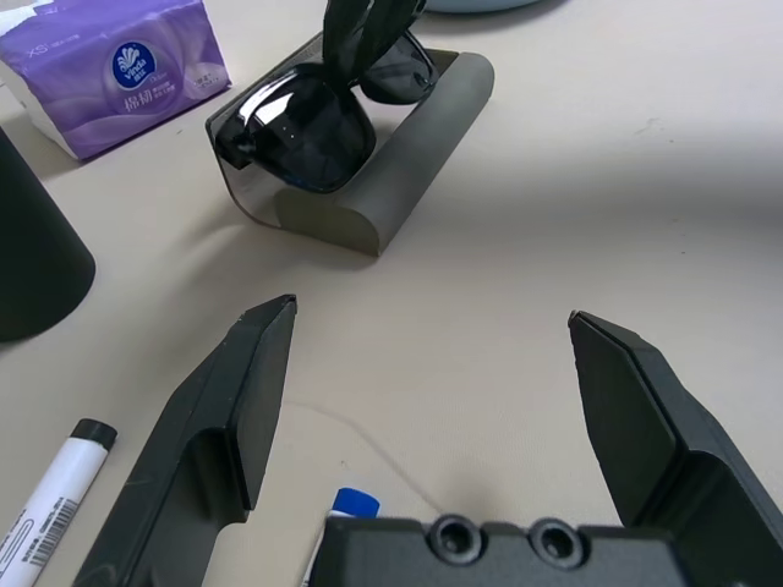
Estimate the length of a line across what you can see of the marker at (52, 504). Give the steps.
Physical size ≈ 1.4 cm
Endpoints: (33, 492), (72, 516)
Size in pixels = sqrt((72 - 33)^2 + (516 - 492)^2) = 46 px
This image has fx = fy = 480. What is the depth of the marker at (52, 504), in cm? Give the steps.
Depth = focal length * physical size / size in pixels = 480 * 1.4 / 46 = 14.6 cm
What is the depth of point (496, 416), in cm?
16.9
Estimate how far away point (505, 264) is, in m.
0.22
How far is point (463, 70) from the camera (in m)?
0.28
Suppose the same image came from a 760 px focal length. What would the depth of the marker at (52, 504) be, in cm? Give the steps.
Depth = focal length * physical size / size in pixels = 760 * 1.4 / 46 = 23.1 cm
